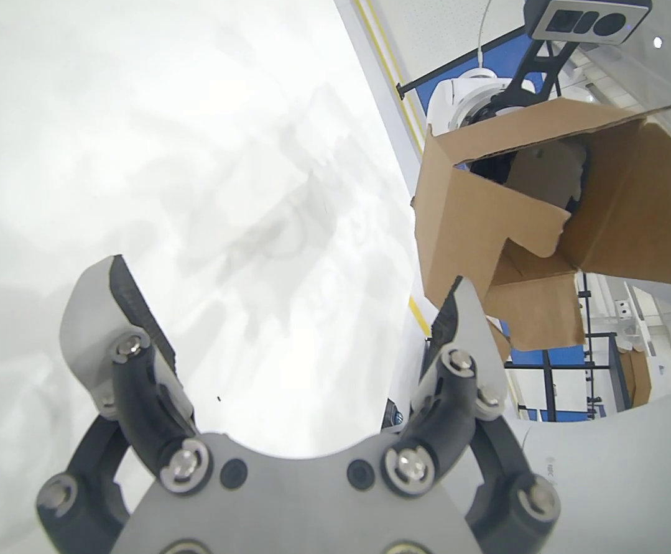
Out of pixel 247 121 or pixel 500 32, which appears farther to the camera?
pixel 500 32

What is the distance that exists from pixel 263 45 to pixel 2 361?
1.254 feet

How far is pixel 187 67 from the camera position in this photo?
0.232 m

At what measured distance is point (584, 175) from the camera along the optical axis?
0.529 ft

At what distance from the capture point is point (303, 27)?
40.2 centimetres

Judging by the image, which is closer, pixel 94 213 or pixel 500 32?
pixel 94 213

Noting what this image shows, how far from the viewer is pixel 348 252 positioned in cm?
43.8

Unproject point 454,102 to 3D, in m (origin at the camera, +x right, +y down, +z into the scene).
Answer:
(0.127, -0.187, 0.319)

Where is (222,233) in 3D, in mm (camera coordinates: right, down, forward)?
(-98, -38, 248)

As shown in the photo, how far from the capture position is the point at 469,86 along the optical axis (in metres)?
0.319

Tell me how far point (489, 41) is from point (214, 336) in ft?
9.964

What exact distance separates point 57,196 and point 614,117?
280mm

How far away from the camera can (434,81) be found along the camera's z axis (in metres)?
2.627

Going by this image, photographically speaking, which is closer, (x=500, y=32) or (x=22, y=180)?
(x=22, y=180)

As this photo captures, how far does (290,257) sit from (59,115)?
221mm

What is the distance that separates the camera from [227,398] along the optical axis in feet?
0.766

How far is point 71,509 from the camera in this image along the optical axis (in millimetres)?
53

